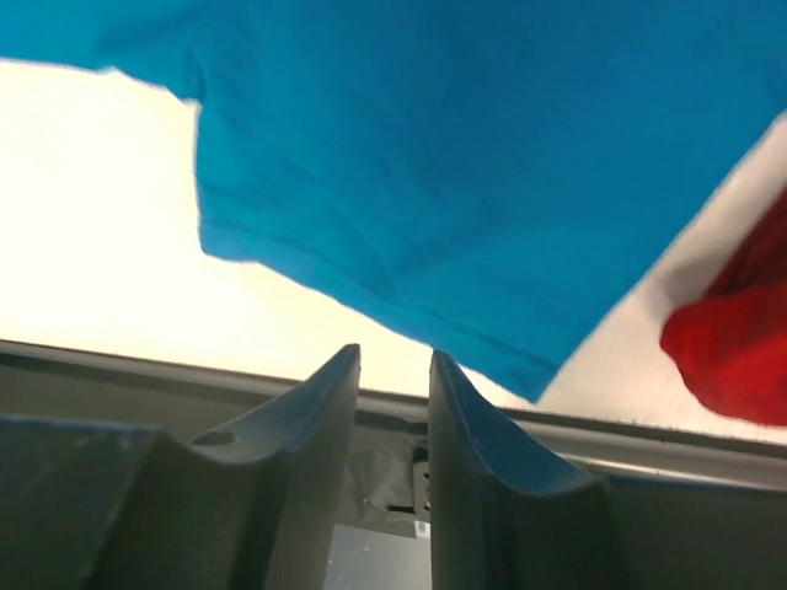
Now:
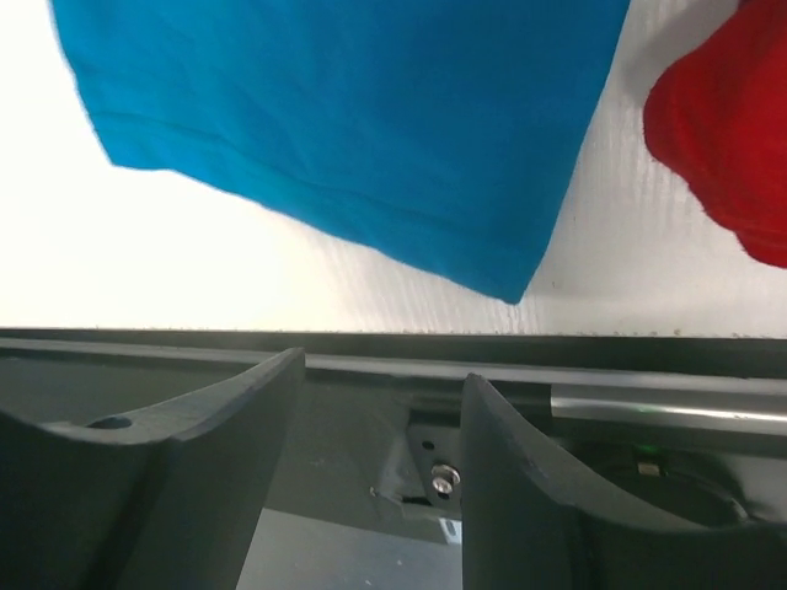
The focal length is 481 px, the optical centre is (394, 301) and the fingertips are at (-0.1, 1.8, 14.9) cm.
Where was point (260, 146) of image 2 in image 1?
[354, 266]
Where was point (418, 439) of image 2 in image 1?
[421, 471]
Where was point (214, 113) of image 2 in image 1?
[323, 238]
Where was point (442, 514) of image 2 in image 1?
[418, 518]
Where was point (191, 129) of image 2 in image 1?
[295, 243]
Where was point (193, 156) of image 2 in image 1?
[286, 259]
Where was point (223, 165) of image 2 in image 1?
[312, 269]
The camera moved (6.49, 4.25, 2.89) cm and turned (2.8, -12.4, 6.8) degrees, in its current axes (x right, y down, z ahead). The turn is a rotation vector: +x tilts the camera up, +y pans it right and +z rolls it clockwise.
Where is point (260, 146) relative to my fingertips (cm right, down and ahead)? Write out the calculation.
In image 1: (354, 266)
Lens distortion: small
Without the rotation = (354, 266) rotated by (-2.8, 12.4, -6.8) degrees = (456, 288)
Disparity in x = 456 - 260 = 196 px
Pixels from centre = 456 - 394 = 62 px
Depth = (focal length × move right - pixels from centre × move ahead) / disparity = (481 × 6.49 - 62 × 2.89) / 196 = (3121.69 - 179.18) / 196 = 2942.51 / 196 = 15.0 cm
Right of the camera = (x - centre x) × depth / focal length = (260 - 394) × 15.0 / 481 = -4.2 cm
Down from the camera = (y - centre y) × depth / focal length = (146 - 301) × 15.0 / 481 = -4.8 cm
Offset = (right, down, depth) - fingertips = (-4.2, -4.8, 15.0) - (-0.1, 1.8, 14.9) = (-4.1, -6.6, 0.1) cm
If I closed now, would that point be between the fingertips? no
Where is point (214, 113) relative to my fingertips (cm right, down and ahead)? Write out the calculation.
In image 1: (323, 238)
Lens distortion: small
Without the rotation = (323, 238) rotated by (-2.8, 12.4, -6.8) degrees = (422, 265)
Disparity in x = 422 - 214 = 208 px
Pixels from centre = 422 - 394 = 28 px
Depth = (focal length × move right - pixels from centre × move ahead) / disparity = (481 × 6.49 - 28 × 2.89) / 208 = (3121.69 - 80.92) / 208 = 3040.77 / 208 = 14.6 cm
Right of the camera = (x - centre x) × depth / focal length = (214 - 394) × 14.6 / 481 = -5.5 cm
Down from the camera = (y - centre y) × depth / focal length = (113 - 301) × 14.6 / 481 = -5.7 cm
Offset = (right, down, depth) - fingertips = (-5.5, -5.7, 14.6) - (-0.1, 1.8, 14.9) = (-5.4, -7.5, -0.3) cm
If I closed now, would that point be between the fingertips? no
